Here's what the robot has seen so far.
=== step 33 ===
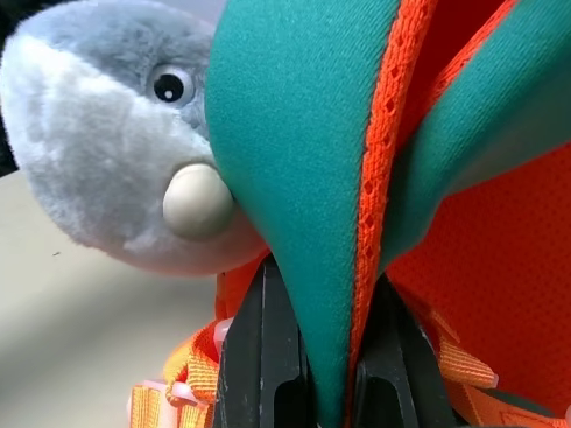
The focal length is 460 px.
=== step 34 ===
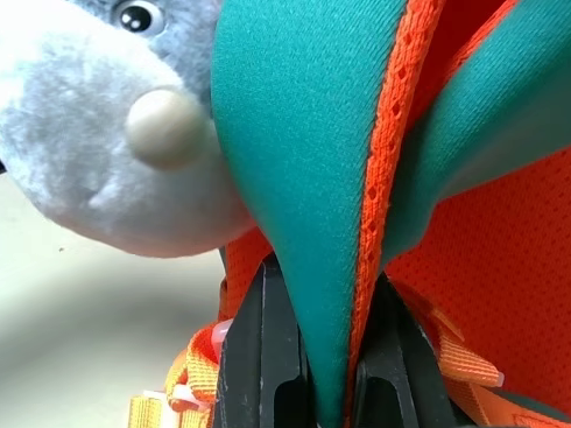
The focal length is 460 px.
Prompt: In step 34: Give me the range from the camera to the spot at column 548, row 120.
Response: 7.3 centimetres.

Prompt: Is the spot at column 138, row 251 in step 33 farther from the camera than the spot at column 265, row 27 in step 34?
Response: Yes.

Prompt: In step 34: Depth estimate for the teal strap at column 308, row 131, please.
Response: 7.1 centimetres.

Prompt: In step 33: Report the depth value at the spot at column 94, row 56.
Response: 9.0 centimetres.

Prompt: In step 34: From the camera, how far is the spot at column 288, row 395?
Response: 7.6 centimetres.

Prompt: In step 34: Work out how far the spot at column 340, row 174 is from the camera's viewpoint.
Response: 6.9 centimetres.

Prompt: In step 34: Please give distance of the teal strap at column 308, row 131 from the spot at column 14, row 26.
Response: 6.3 centimetres.

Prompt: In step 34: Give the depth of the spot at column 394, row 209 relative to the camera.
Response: 7.6 centimetres.

